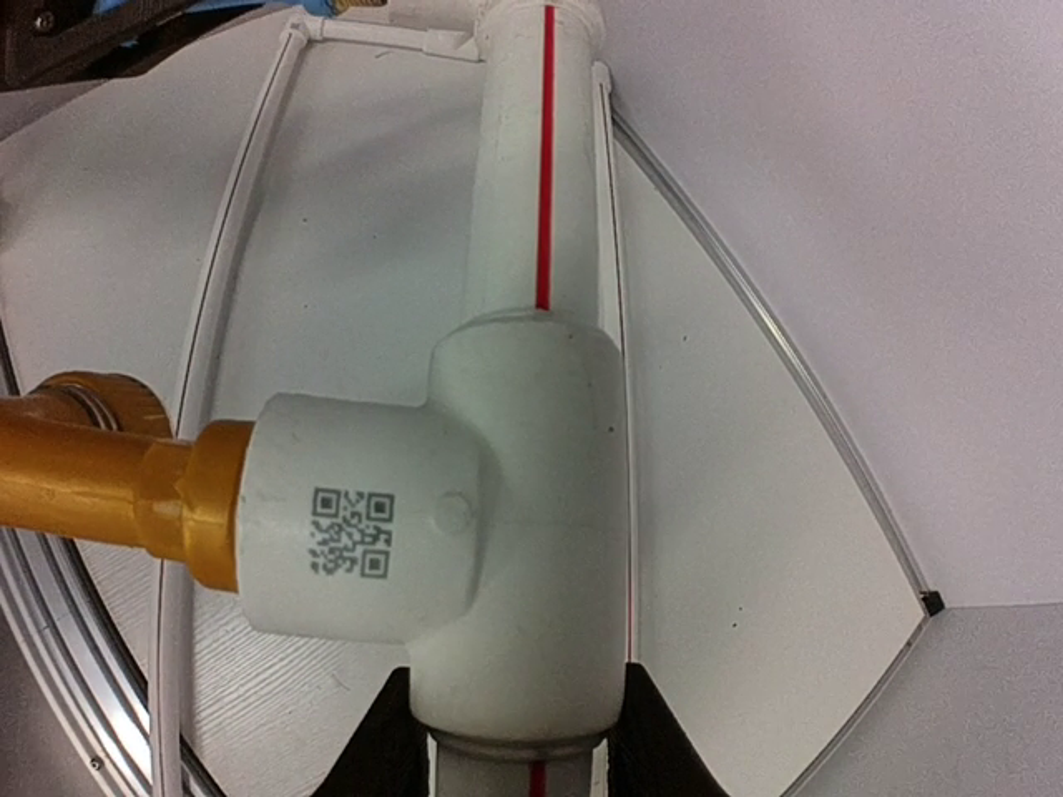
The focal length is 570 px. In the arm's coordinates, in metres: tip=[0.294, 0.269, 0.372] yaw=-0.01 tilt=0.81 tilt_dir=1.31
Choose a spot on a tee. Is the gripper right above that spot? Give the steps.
Tee: pixel (499, 532)
Where the gripper would land: (531, 686)
Offset right in the picture ~ -0.012 m
Offset up in the picture ~ 0.026 m
Picture right, in the arm's axes = (cos(yaw), sin(yaw)) = (cos(-0.01), sin(-0.01)) = (1.000, -0.010)
Picture up, in the arm's axes = (-sin(yaw), cos(yaw)) = (0.010, 1.000)
Move = offset right * picture right + offset up * picture up = -0.012 * (1.000, -0.010) + 0.026 * (0.010, 1.000) = (-0.012, 0.026) m
Target = tip + move = (0.294, 0.269) + (-0.012, 0.026) = (0.282, 0.295) m
Length of the move = sqrt((-0.012)**2 + 0.026**2) = 0.029 m
Lined up (within 0.02 m)? 0.029 >= 0.02, so no
